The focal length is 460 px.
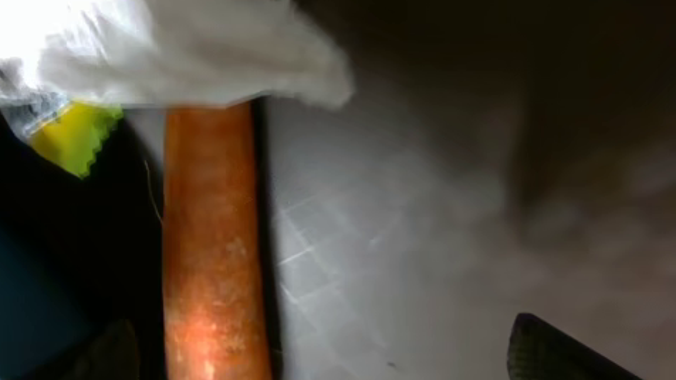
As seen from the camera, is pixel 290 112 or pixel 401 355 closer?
pixel 290 112

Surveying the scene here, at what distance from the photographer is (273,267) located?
123 millimetres

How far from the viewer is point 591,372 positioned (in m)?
0.07

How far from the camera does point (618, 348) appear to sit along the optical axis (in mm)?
129

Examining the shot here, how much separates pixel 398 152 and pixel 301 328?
2.31 inches

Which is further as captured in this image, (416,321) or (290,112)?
(416,321)

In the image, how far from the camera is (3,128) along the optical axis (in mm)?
108

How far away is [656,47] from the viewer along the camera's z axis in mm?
96

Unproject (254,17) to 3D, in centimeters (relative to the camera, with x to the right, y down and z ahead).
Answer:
(-1.3, -2.7, 7.2)

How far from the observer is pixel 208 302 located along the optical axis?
0.334 ft

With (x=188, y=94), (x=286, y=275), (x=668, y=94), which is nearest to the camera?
(x=188, y=94)

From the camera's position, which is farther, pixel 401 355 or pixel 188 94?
pixel 401 355

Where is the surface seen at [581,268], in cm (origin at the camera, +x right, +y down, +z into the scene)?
(6.1, 2.0, 11.9)

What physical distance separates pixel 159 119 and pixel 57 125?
2.1 cm

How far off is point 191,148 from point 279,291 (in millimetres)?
51

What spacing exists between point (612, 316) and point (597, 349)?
11 mm

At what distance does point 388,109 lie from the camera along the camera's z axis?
4.06 inches

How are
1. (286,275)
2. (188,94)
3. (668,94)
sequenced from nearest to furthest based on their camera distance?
(188,94) → (668,94) → (286,275)

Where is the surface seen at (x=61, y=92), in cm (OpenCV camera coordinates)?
(-5.2, -1.8, 8.3)

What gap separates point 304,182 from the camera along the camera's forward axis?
0.11 metres

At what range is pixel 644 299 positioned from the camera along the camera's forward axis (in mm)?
122

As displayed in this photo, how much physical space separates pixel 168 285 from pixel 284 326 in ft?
0.13

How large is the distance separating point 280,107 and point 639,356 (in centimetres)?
11.8
